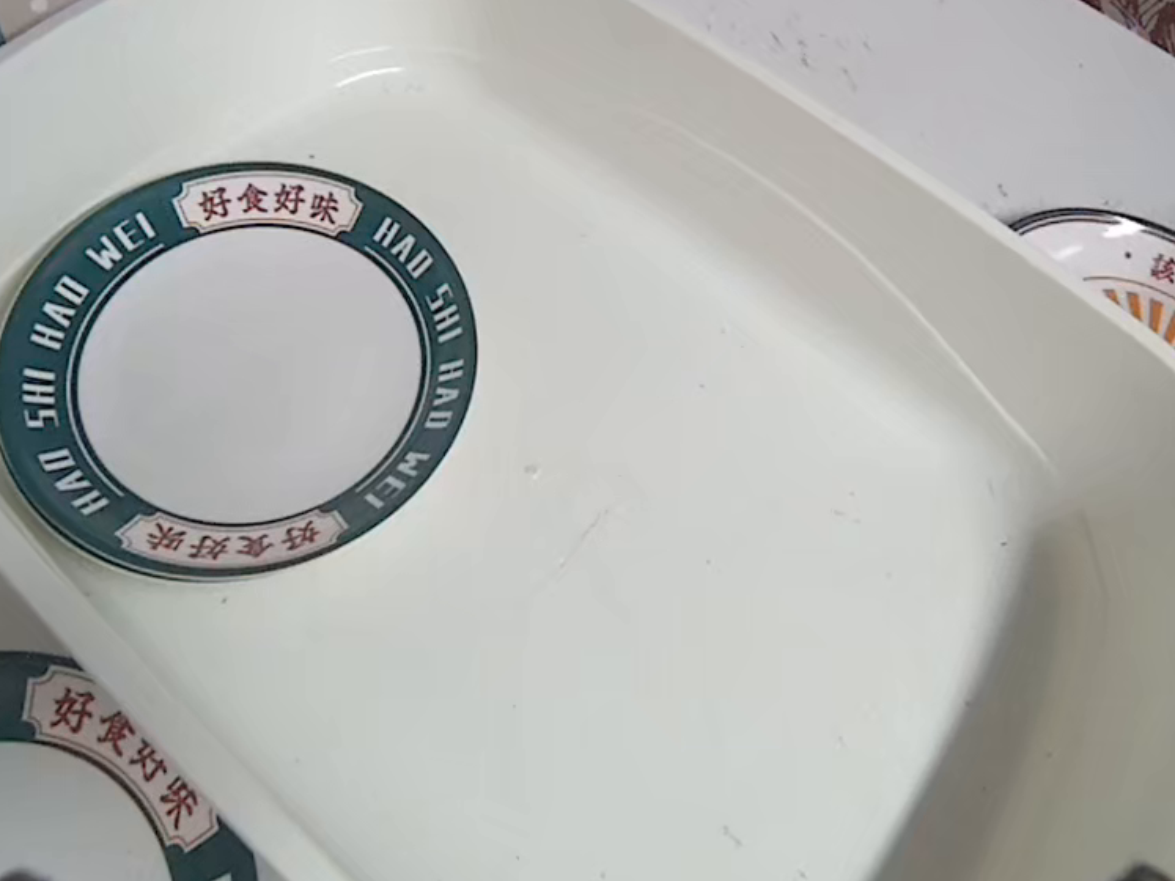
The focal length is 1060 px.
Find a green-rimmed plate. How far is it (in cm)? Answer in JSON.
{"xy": [239, 337], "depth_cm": 43.0}
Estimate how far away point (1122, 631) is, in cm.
40.6
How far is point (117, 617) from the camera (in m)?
0.366
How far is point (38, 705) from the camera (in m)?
0.345
